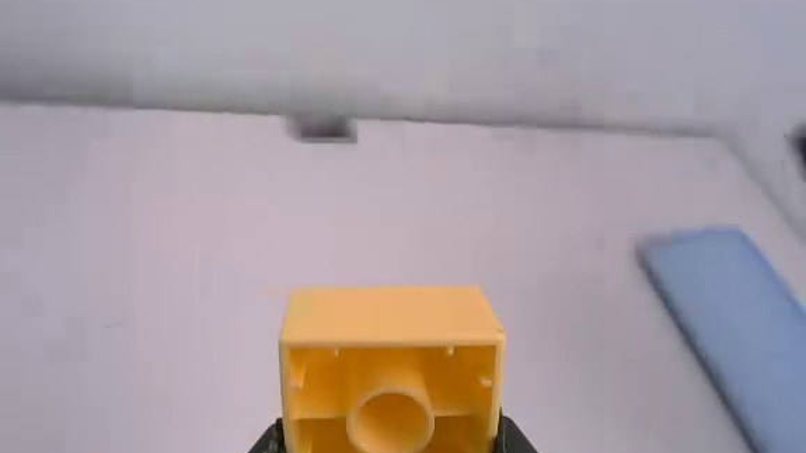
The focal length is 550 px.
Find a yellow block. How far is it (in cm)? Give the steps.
Pixel: (393, 320)
Opposite edges: (285, 436), (496, 436)
Size in pixels = 496 − 285 = 211 px
Actual size ≈ 3.2 cm
Distance = focal length × actual size ÷ size in pixels = 550 × 3.2 ÷ 211 = 8.3 cm
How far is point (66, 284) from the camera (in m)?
0.330
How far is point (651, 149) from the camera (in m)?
0.798
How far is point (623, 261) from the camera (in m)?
0.615
